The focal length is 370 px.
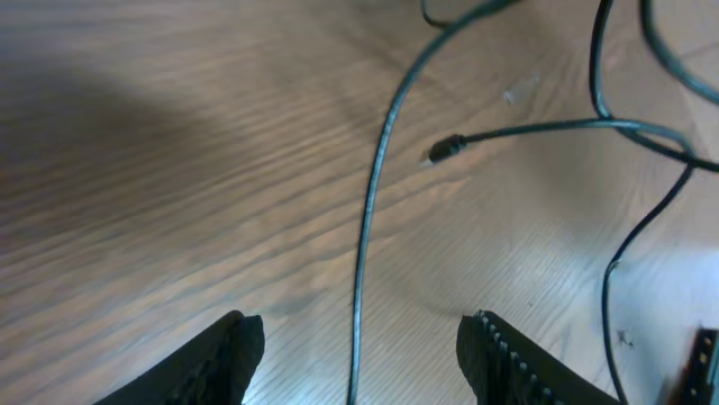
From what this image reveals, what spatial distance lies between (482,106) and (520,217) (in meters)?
0.114

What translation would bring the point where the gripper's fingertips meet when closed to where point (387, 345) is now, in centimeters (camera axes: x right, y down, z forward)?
(1.8, 6.3, 15.1)

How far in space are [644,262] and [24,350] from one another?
598 millimetres

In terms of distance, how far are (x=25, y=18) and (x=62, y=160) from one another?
2.86 inches

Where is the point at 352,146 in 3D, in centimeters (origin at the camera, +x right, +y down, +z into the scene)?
(-0.7, -4.1, 26.4)

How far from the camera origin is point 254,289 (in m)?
0.208

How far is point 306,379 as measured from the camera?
0.698 feet

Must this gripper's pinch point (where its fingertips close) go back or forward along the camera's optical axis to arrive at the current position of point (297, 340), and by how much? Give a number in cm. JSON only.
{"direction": "forward", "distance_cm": 11.9}

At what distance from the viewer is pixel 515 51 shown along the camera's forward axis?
408 millimetres

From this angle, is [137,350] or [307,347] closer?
[137,350]

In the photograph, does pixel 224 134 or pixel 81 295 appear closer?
pixel 81 295

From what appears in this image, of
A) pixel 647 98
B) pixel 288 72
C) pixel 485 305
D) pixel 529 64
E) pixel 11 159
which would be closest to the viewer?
pixel 11 159

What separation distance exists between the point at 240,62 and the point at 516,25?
33.9 cm

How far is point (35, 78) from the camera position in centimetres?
17.5

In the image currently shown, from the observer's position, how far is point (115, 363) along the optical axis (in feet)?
0.552

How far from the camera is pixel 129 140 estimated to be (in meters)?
0.190

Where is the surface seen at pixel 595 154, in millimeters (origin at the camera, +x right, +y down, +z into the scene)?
(295, -61, 458)

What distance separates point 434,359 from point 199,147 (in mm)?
212

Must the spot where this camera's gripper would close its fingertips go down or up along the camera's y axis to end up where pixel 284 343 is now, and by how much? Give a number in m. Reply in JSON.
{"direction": "down", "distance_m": 0.048}

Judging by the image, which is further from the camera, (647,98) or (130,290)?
(647,98)

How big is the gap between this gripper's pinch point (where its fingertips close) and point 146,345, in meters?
0.136

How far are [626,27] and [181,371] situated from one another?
2.600 feet

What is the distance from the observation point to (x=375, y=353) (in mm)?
240

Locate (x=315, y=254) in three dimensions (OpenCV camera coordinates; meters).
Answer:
(-0.030, 0.033, 0.232)

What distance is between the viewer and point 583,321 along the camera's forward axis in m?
0.371

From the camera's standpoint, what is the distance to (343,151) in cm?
25.9

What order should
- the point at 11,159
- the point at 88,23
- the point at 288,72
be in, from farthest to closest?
the point at 288,72 → the point at 88,23 → the point at 11,159
